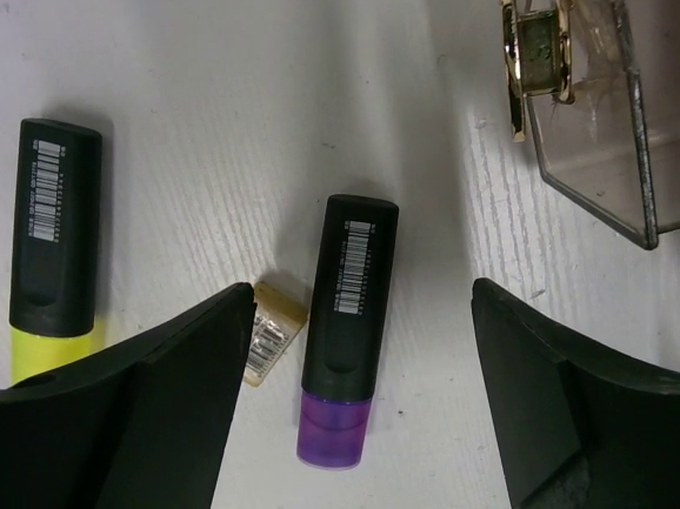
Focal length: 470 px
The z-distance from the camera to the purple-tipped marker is 15cm.
